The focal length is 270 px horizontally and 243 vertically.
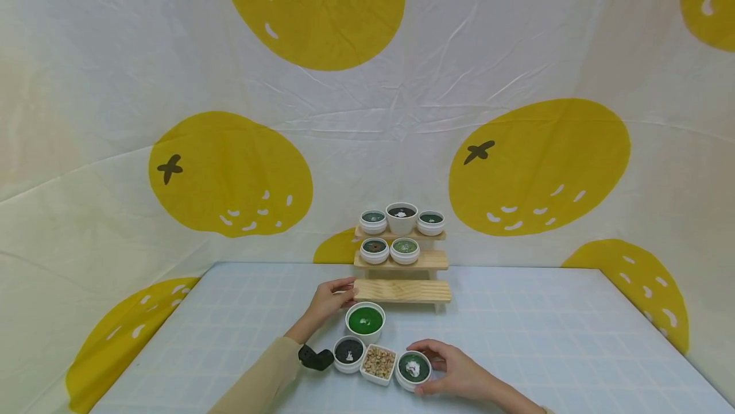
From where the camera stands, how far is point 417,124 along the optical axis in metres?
0.493

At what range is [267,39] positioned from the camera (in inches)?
16.32

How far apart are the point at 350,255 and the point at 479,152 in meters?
0.403

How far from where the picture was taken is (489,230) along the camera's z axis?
621 mm

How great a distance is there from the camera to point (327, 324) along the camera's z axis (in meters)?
0.550

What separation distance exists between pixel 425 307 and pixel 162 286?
0.558 m

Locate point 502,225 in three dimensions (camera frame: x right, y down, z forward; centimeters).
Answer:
(30.8, 5.0, 61.1)

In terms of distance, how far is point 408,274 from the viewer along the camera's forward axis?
66.7cm

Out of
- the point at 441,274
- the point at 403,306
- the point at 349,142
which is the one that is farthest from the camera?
the point at 441,274

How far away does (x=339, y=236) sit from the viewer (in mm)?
659

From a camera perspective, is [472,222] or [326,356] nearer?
[326,356]

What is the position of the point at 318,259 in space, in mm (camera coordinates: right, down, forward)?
(-133, 160, 711)

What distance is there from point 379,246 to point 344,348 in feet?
0.720

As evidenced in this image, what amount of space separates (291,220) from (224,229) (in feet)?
0.552

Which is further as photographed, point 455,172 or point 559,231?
point 559,231

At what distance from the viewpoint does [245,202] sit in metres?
0.601

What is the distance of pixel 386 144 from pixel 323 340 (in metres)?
0.441

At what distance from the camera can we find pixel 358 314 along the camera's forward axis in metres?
0.525

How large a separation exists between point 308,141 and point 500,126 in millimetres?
357

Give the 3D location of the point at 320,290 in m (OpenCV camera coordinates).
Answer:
(-0.096, 0.188, 0.529)

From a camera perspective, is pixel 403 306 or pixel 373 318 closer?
pixel 373 318

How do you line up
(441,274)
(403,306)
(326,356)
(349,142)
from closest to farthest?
(326,356) < (349,142) < (403,306) < (441,274)

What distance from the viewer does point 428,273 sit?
667mm
